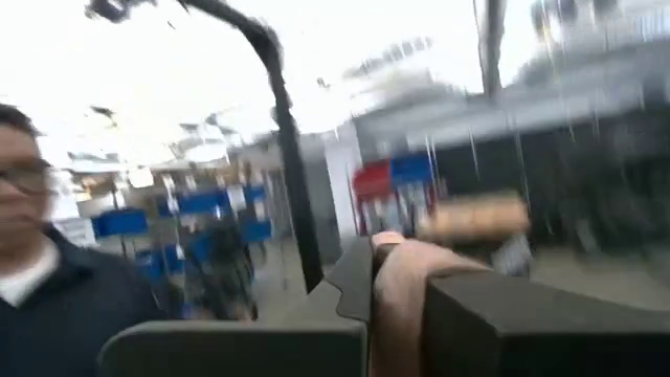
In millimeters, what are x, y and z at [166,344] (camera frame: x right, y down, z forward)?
(-18, 16, 35)

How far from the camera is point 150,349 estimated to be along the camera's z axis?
0.117 ft

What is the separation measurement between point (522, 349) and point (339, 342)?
1.9 centimetres

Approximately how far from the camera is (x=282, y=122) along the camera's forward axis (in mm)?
679

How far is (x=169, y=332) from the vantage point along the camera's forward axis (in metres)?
0.035

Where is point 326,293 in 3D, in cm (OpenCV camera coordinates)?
(-0.2, 2.1, 6.8)

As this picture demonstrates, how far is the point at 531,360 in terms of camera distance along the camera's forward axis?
0.036 metres

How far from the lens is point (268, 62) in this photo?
679 mm

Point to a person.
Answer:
(52, 283)

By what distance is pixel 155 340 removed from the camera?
3.5 centimetres

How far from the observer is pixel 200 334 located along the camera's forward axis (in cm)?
3.5

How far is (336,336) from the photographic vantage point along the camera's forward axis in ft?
0.114
